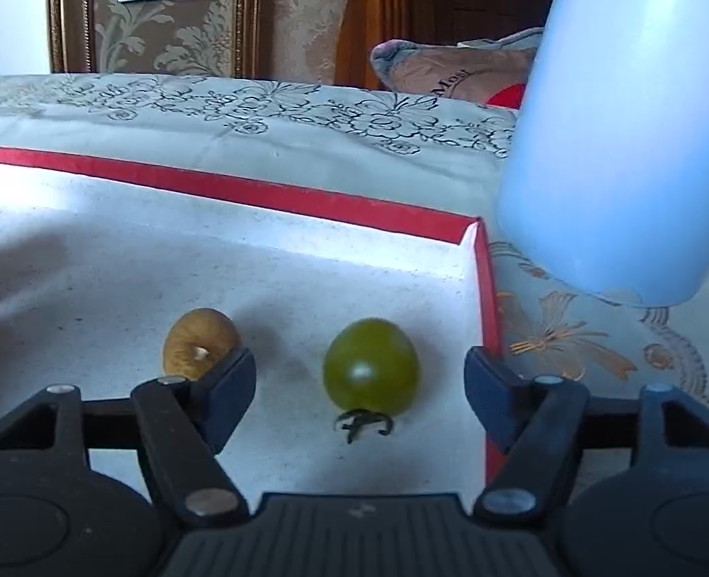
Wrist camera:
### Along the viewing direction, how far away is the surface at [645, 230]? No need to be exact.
0.23m.

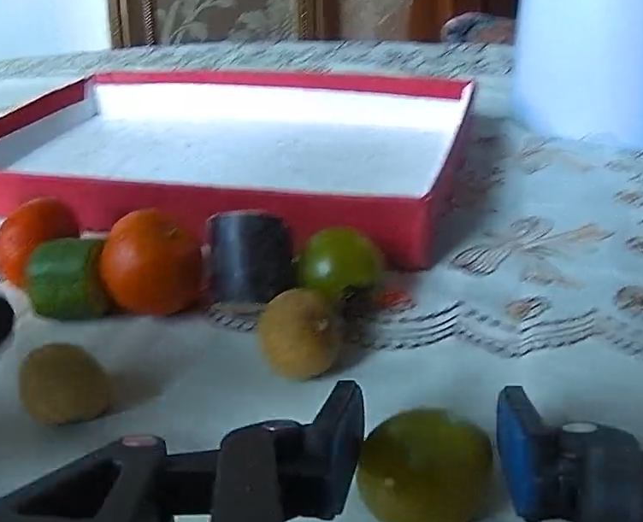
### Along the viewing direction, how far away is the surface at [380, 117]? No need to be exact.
0.43m.

